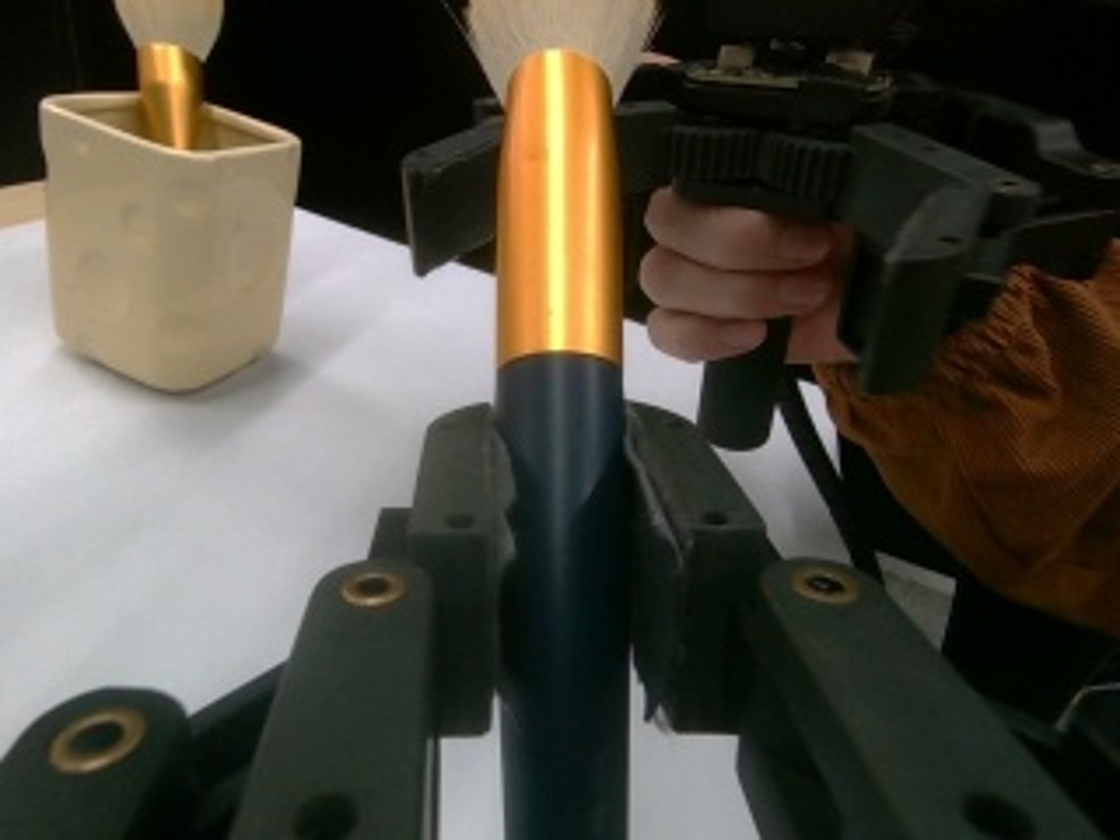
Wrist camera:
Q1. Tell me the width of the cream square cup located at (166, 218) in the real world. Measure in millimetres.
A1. Around 95 millimetres across.

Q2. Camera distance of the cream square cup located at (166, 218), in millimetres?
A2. It's roughly 286 millimetres from the lens.

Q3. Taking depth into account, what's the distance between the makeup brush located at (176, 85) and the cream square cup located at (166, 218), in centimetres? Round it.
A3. Roughly 8 centimetres.

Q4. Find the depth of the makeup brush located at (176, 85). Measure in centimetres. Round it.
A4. It's 33 centimetres away.

